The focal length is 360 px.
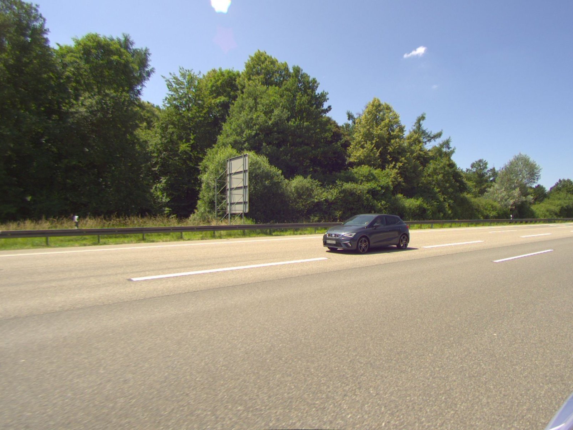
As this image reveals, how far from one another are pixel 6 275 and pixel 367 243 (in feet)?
34.7

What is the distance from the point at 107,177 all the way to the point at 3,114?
355 inches

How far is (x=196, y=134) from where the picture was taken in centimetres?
4839

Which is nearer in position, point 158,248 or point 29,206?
point 158,248

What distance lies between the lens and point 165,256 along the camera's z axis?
39.6ft

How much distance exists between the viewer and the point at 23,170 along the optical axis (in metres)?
31.0

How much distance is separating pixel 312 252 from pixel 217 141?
27.5m

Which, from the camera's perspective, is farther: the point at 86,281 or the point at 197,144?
the point at 197,144

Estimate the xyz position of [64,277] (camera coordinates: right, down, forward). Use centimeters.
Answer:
(-500, 137, 832)

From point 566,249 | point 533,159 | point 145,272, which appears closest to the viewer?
point 145,272

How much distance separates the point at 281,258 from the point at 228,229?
10749 mm

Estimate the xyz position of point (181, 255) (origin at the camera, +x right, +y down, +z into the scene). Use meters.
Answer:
(-3.54, 1.32, 12.27)

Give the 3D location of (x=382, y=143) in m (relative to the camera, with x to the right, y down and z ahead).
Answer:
(12.56, -8.97, 45.82)

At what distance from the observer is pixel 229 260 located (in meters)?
11.1

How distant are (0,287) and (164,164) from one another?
4372 cm

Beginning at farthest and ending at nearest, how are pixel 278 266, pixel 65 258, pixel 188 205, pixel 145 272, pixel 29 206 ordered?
pixel 188 205 > pixel 29 206 > pixel 65 258 > pixel 278 266 > pixel 145 272

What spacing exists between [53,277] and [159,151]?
4099cm

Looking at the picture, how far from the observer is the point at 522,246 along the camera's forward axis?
50.2ft

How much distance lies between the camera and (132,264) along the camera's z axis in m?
10.4

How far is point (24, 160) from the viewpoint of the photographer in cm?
3034

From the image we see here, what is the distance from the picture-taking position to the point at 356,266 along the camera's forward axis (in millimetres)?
9829

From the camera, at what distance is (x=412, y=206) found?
41076 mm

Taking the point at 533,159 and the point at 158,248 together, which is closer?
the point at 158,248
